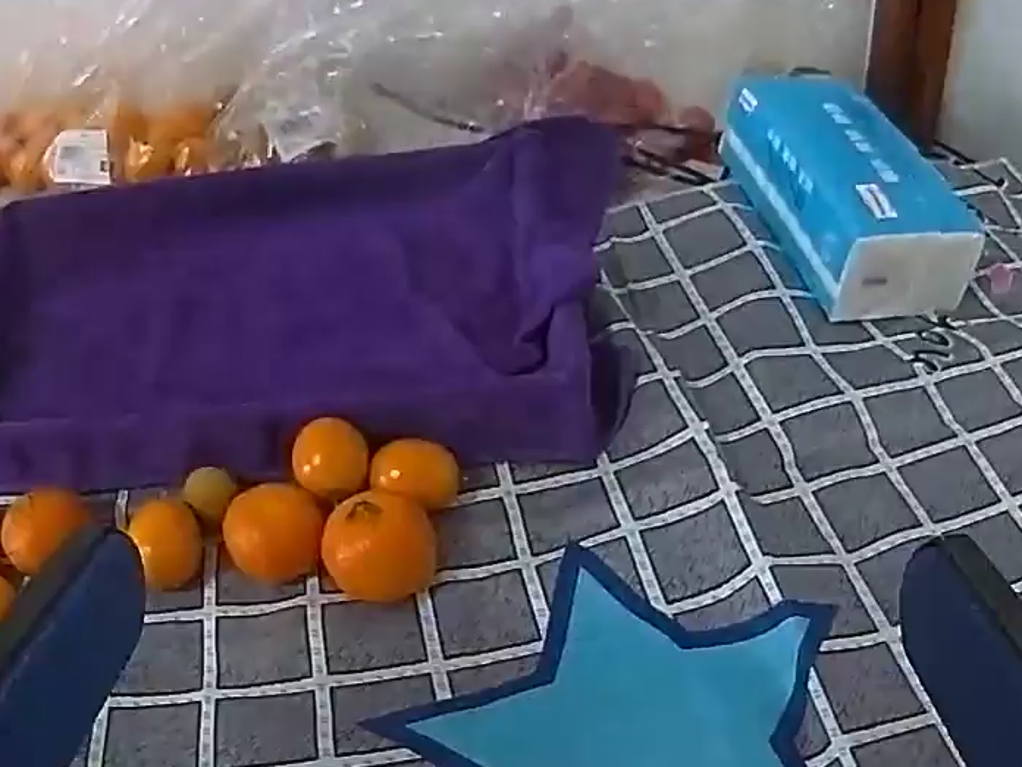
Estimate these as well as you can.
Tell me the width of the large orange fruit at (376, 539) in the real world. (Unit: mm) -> 43
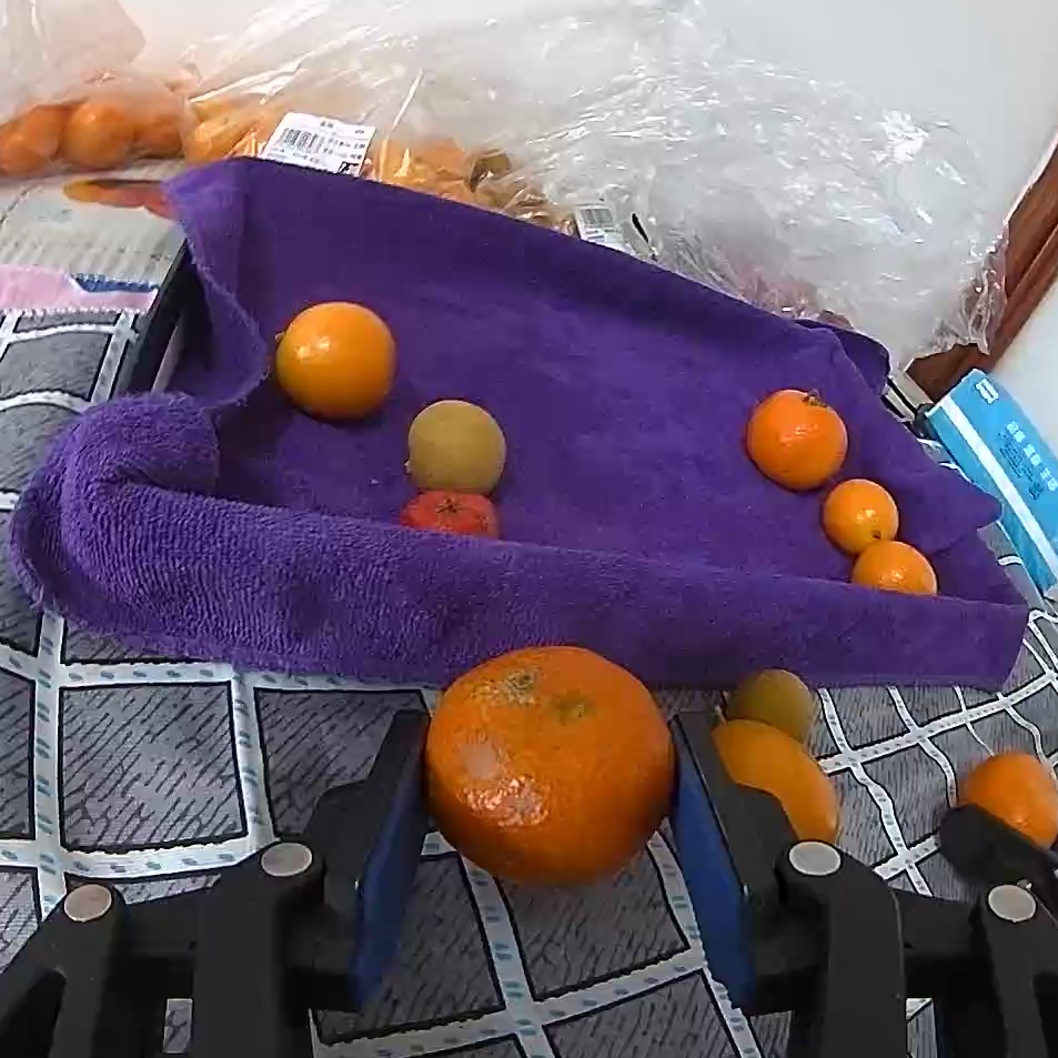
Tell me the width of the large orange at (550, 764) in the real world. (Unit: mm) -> 39
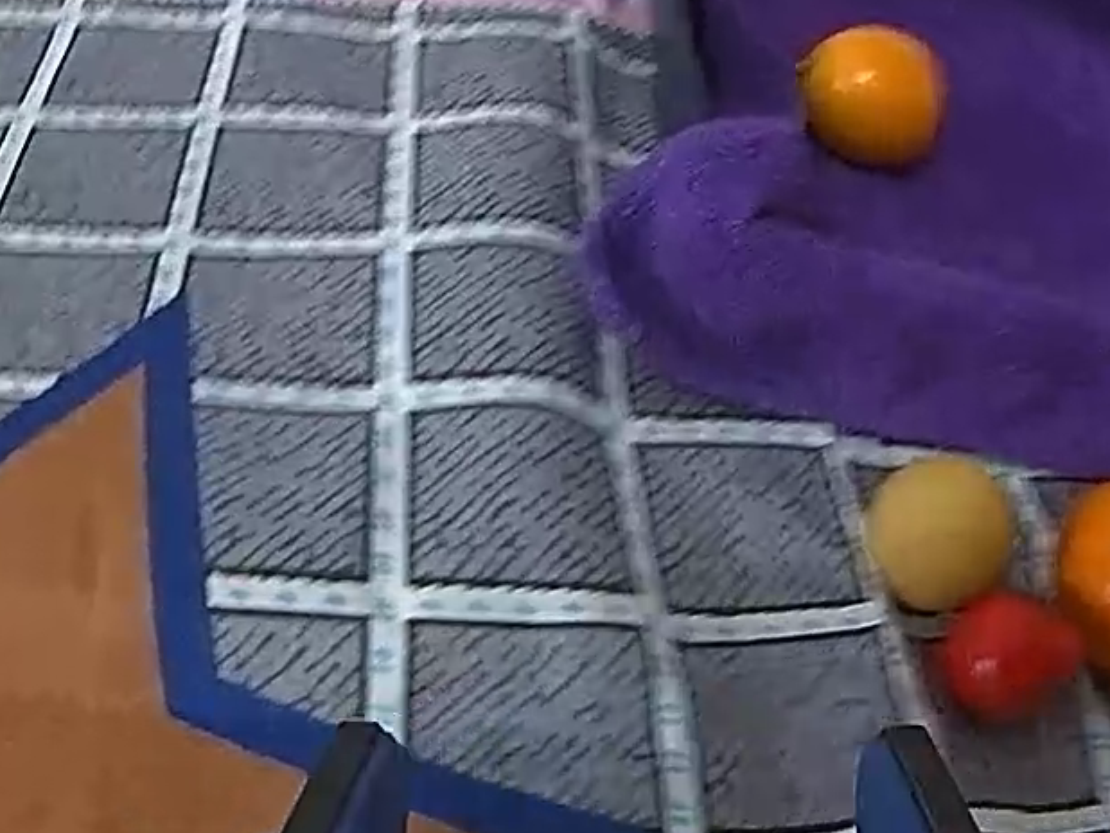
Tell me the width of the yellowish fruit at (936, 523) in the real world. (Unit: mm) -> 25
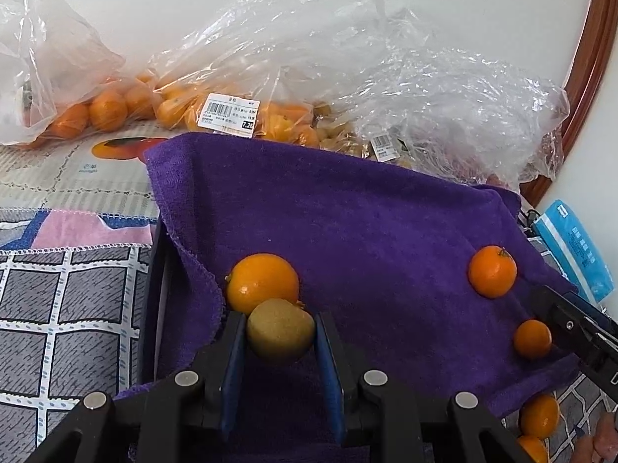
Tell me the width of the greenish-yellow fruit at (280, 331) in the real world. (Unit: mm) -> 25
